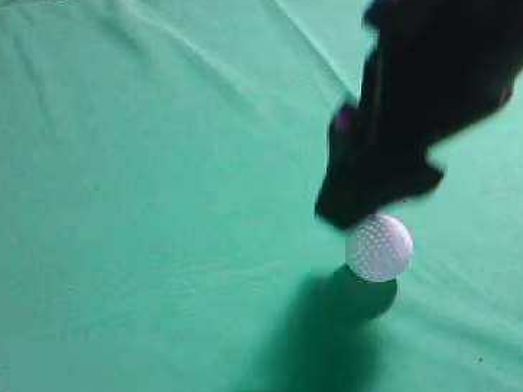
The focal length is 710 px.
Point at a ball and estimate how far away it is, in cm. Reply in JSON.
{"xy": [379, 245], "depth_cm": 40.0}
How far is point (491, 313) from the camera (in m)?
0.417
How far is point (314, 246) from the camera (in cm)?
44.5
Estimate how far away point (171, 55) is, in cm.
57.2
